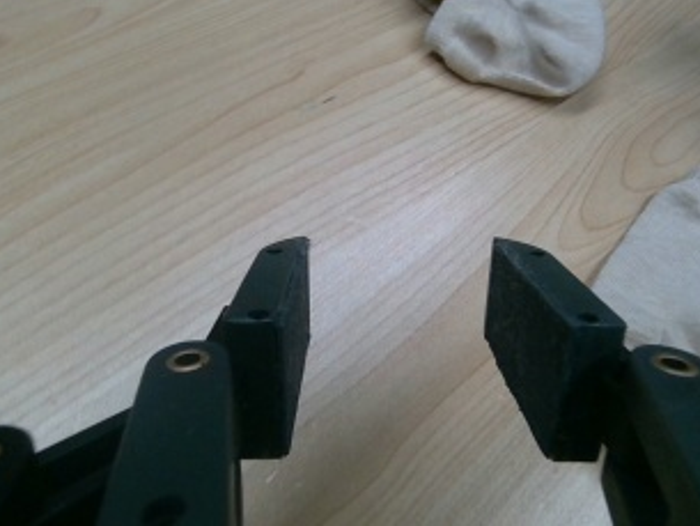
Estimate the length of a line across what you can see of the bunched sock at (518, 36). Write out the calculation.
Actual size ≈ 7.7 cm
Opposite edges: (425, 36), (604, 36)
Size in the image = 604 - 425 = 179 px
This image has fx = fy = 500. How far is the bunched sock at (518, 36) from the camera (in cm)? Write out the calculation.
Distance = focal length × actual size / size in the image = 500 × 7.7 / 179 = 21.5 cm
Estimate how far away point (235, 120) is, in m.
0.198
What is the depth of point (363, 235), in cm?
17.1
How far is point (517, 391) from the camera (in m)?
0.090
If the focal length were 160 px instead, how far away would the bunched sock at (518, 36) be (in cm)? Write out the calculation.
Distance = focal length × actual size / size in the image = 160 × 7.7 / 179 = 6.9 cm
